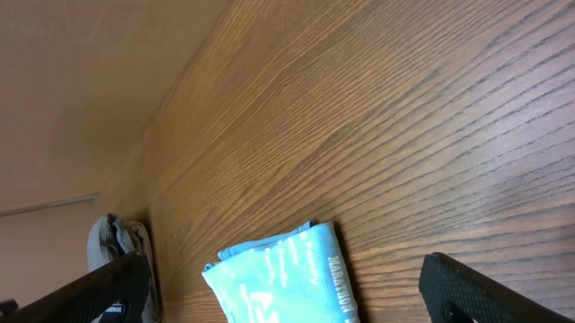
How far from the camera would you say the spot at (406, 110) is? 25.1 cm
Say which is more distant from the camera: the spot at (535, 66) or the spot at (456, 36). the spot at (456, 36)
Of the spot at (45, 25) and the spot at (160, 295), which is a longer way from the camera? the spot at (160, 295)
What's the depth of the spot at (255, 301) in this frame? 34.6 cm
Based on this photo, what's the distance between the spot at (160, 295) and the spot at (456, 36)? 68.7 cm
How far apart are the spot at (406, 110) and the spot at (353, 109) in real space, point to point? 5.3 cm
How far from the camera would you say the spot at (353, 109) is? 28.7 cm
